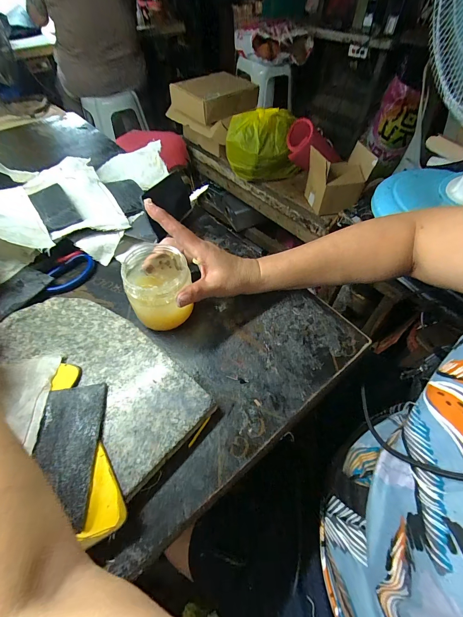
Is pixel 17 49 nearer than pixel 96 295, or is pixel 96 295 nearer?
pixel 96 295

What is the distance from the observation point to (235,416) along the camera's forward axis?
11.48 inches

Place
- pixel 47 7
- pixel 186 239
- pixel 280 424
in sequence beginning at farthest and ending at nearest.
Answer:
pixel 47 7 → pixel 186 239 → pixel 280 424

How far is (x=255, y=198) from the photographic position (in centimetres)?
107.7

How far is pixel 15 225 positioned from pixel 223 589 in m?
0.57

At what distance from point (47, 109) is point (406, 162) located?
1.76 metres

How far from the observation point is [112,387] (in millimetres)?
293

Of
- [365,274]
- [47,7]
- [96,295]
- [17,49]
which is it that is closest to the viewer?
[365,274]

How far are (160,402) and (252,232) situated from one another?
3.622 feet

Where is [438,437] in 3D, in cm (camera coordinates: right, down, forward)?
(17.1, 10.6, 23.2)

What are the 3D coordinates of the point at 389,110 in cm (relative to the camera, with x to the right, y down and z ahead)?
(83.0, -103.6, 147.4)

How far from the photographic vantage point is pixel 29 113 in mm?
1365

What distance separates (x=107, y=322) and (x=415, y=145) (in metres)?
1.63

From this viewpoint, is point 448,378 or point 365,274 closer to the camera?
point 448,378

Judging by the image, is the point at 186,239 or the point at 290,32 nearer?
the point at 186,239

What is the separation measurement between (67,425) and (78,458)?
33mm

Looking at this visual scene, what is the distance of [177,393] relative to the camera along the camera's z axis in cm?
28.8

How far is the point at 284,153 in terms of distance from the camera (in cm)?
94.9

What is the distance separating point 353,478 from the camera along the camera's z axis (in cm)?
32.0

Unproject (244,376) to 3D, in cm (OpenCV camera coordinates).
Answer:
(1.4, 7.7, 31.6)

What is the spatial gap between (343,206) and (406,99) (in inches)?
40.91

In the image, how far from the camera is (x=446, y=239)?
28.5 centimetres

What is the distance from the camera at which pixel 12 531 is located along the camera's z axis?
0.13m
